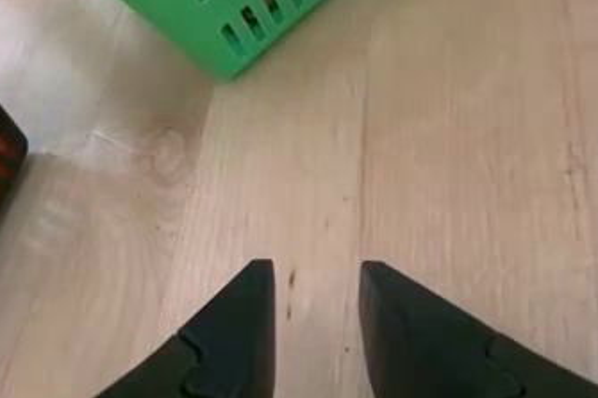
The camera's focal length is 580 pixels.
The end effector reaches the green basket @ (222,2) with its fingertips after moving 0.022m to the left, 0.048m up and 0.052m forward.
